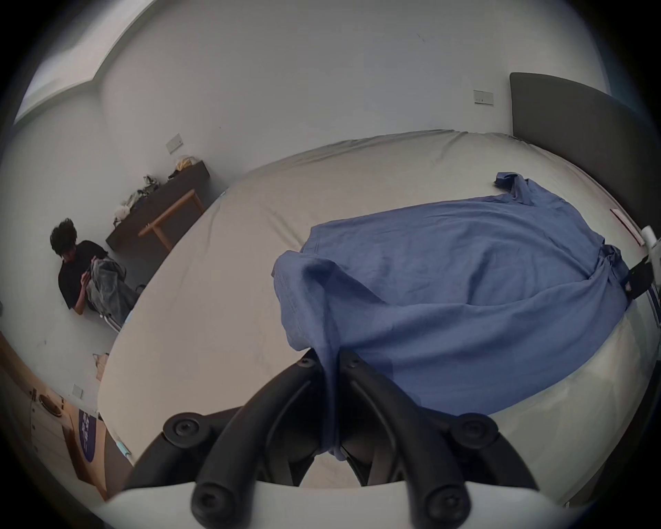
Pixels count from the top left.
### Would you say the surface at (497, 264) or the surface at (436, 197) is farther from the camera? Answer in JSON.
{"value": "surface at (436, 197)"}

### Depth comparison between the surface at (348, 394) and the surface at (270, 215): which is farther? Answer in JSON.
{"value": "surface at (270, 215)"}

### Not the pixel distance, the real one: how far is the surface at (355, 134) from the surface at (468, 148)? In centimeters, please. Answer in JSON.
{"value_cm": 67.4}

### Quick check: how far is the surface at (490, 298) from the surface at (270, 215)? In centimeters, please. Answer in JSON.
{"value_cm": 53.1}

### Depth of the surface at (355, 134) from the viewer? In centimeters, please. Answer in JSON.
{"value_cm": 101.8}

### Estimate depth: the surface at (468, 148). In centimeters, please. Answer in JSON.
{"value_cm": 60.8}

